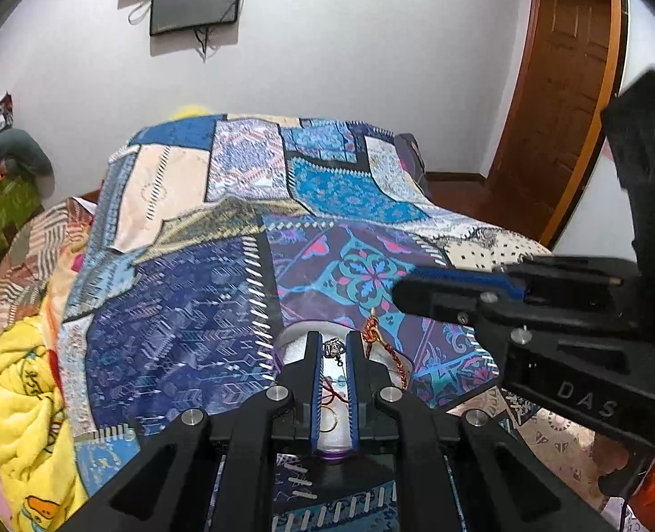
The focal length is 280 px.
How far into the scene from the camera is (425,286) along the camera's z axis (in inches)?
4.48

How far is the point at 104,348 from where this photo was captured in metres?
0.189

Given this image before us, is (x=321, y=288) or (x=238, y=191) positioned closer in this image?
(x=321, y=288)

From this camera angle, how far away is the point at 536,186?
1.461m

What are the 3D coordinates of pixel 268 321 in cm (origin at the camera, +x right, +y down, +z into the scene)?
(-5.1, 4.7, 23.1)

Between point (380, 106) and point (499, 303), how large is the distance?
64.42 inches

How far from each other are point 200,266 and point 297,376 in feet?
0.638

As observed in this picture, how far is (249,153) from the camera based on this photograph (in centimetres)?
58.5

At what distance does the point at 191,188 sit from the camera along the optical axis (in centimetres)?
48.8

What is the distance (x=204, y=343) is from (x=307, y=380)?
0.150m

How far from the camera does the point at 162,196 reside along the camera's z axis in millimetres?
448

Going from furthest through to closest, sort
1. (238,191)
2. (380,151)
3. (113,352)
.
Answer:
(380,151), (238,191), (113,352)

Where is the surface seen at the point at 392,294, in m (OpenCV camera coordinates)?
(0.030, 0.013, 0.127)

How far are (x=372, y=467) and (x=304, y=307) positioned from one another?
145 mm

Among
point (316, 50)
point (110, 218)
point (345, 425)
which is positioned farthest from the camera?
point (316, 50)

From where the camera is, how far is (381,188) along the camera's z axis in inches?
25.91

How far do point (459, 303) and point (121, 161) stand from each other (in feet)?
2.125

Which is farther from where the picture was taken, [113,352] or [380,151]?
[380,151]

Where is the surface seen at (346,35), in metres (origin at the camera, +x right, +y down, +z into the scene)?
(0.084, -1.174, 1.046)

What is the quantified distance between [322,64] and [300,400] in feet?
4.929

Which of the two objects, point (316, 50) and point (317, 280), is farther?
point (316, 50)

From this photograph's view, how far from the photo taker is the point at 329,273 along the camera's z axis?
10.44 inches

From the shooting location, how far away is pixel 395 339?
23.8 centimetres
